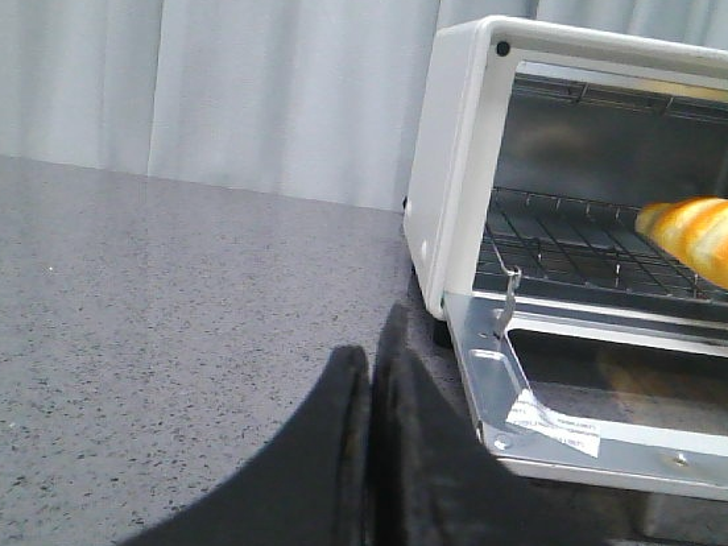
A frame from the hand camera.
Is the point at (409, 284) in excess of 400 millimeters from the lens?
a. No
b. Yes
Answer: b
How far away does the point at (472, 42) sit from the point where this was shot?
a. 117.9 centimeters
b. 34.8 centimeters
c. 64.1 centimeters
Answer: b
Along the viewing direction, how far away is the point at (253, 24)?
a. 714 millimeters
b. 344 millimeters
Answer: a
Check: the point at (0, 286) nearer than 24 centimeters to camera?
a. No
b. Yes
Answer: a
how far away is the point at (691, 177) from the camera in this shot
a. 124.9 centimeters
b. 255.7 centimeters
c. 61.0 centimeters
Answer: c
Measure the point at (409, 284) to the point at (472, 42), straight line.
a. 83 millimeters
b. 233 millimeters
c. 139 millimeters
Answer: b
